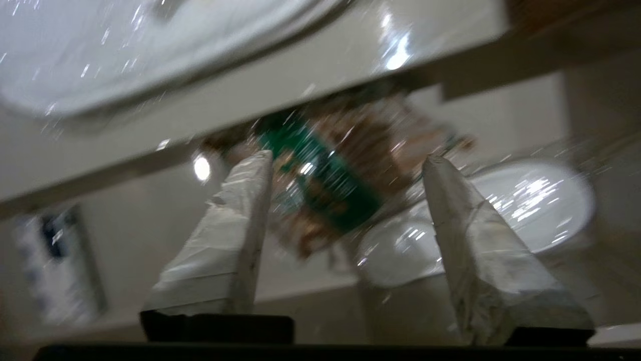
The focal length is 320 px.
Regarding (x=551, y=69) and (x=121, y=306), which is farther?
(x=121, y=306)

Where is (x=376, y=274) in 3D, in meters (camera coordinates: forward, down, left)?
(0.420, 0.120, -0.073)

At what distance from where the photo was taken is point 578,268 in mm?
345

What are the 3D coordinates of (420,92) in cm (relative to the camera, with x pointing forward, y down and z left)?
(38.0, -10.6, -11.8)

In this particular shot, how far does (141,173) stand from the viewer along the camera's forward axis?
0.47 metres

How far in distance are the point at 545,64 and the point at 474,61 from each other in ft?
0.24

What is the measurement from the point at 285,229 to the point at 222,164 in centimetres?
11.3

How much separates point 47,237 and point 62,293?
3.63 inches

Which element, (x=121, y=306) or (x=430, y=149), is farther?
(x=121, y=306)

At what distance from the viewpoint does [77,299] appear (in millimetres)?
526

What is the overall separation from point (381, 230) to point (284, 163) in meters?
0.15

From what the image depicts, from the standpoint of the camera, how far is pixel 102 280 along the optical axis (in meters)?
0.53

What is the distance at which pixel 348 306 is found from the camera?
438 millimetres

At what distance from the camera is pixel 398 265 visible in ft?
1.34

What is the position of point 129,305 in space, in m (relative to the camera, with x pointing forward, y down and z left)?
(0.536, 0.207, 0.319)

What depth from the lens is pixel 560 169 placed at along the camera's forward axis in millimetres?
354

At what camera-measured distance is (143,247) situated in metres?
0.50

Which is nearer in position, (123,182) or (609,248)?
(609,248)

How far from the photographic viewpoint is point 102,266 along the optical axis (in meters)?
0.52

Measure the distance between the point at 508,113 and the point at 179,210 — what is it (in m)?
0.46

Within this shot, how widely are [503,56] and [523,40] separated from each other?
0.03 metres
